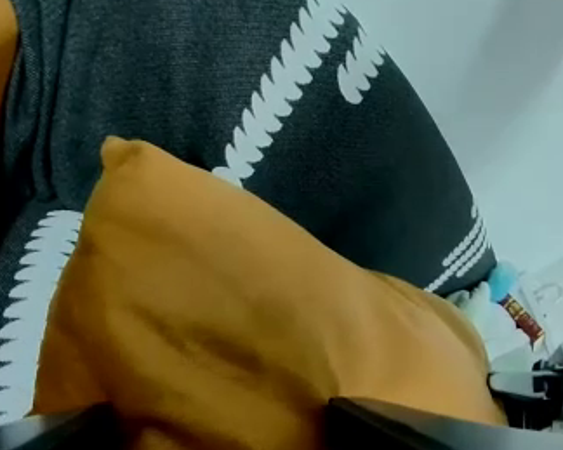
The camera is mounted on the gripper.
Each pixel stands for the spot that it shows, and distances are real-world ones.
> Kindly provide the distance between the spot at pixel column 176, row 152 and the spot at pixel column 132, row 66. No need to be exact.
8cm
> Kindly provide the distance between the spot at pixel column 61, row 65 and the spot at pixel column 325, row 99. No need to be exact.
24cm
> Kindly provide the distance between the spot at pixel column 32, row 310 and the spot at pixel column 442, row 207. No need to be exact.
60cm
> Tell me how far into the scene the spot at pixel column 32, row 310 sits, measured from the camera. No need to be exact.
13cm
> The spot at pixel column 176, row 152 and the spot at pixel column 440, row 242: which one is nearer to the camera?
The spot at pixel column 176, row 152
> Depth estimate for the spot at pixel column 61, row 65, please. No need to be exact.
15cm
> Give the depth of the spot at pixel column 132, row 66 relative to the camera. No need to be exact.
18cm
